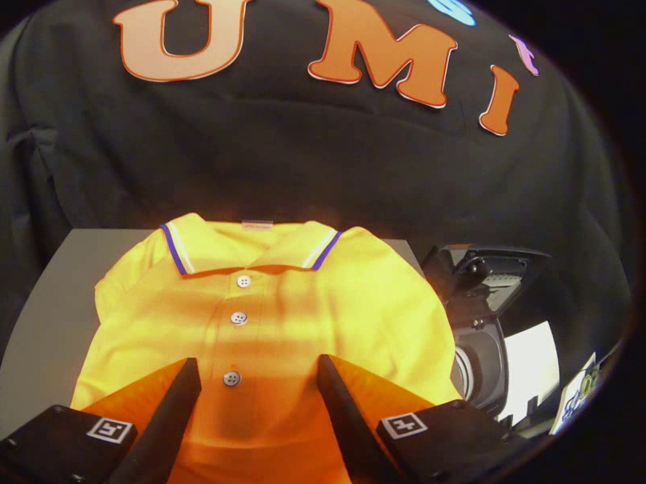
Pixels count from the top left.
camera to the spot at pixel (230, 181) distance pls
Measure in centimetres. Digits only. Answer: 61
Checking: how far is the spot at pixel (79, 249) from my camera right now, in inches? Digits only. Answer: 10
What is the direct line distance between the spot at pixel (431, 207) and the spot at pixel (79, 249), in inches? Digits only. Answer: 36
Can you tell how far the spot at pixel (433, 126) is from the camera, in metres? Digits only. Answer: 0.59
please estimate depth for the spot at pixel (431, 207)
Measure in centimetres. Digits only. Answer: 80
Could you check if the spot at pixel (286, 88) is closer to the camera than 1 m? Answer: yep
